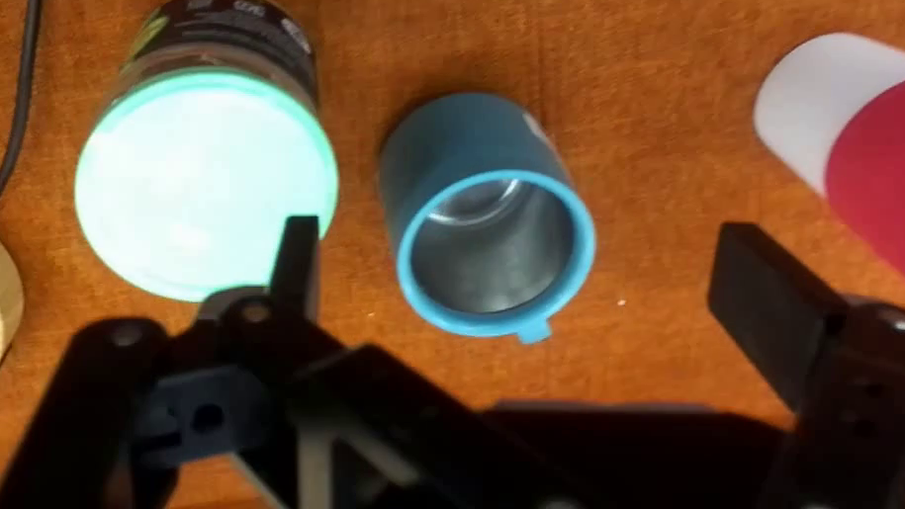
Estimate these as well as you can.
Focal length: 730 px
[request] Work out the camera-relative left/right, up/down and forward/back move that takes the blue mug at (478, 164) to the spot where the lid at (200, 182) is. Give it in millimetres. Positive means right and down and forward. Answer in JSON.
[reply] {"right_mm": -98, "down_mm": 5, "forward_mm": -47}
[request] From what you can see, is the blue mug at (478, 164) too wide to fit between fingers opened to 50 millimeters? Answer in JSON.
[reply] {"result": true}
